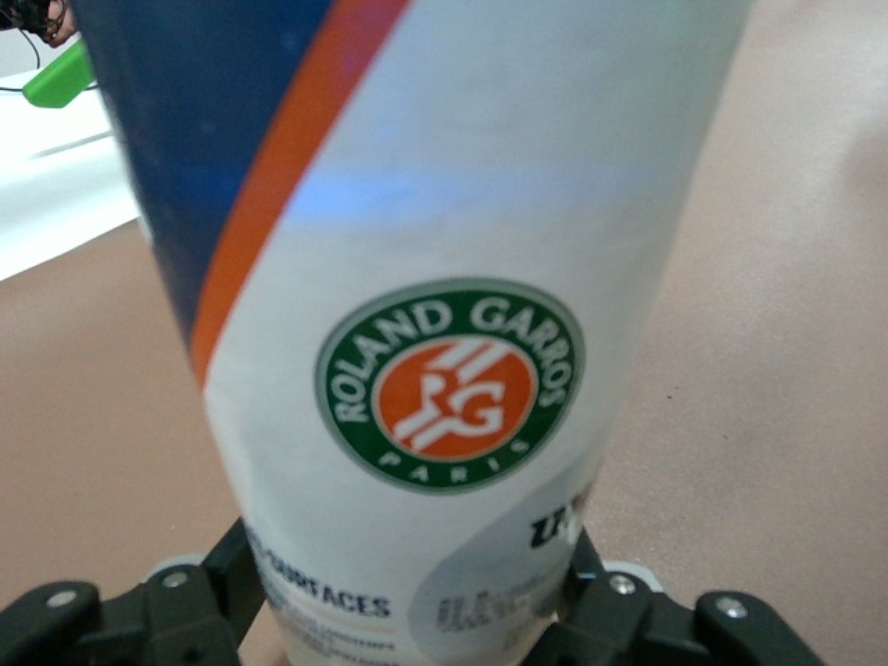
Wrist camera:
Query: up or down in the picture so the gripper points at the can seen at (411,204)
Result: up
Query: Distance of the can seen at (411,204) from the lens?
Result: 53 millimetres
